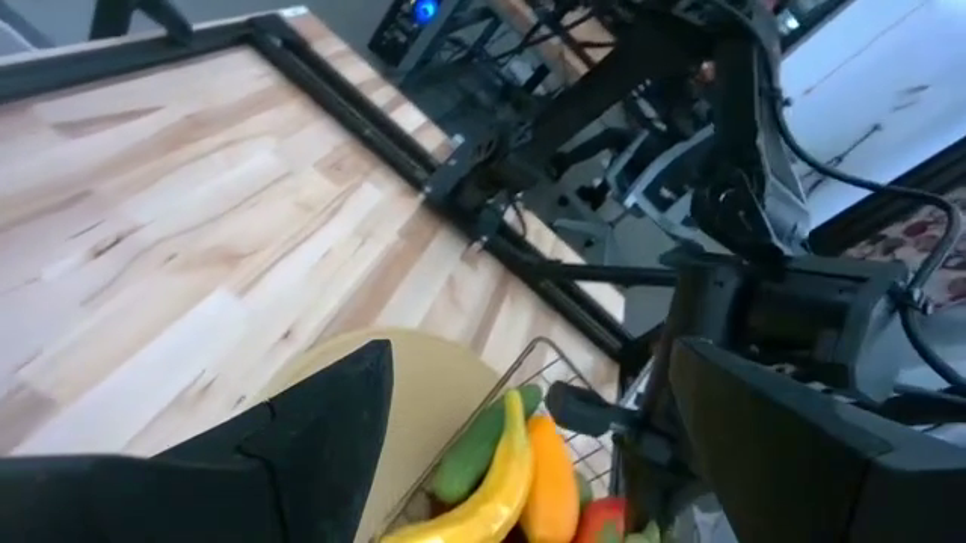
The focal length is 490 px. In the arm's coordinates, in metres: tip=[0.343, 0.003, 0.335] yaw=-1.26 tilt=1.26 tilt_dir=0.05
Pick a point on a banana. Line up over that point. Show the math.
Banana: pixel (477, 522)
Going straight down, the gripper lands: below the image
Error right in the image ≈ 0.156 m
Error up in the image ≈ 0.064 m
Image right, in the arm's axes = (cos(yaw), sin(yaw)) = (cos(-1.26), sin(-1.26)) = (0.306, -0.952)
Image up, in the arm's axes = (-sin(yaw), cos(yaw)) = (0.952, 0.306)
Move = error right × image right + error up × image up = 0.156 × (0.306, -0.952) + 0.064 × (0.952, 0.306) = (0.109, -0.129) m
Goal = tip + move = (0.343, 0.003) + (0.109, -0.129) = (0.452, -0.126) m
Length of the move = √(0.109² + (-0.129)²) = 0.169 m
Lined up before the move (within 0.02 m)? 0.169 ≥ 0.02, so no
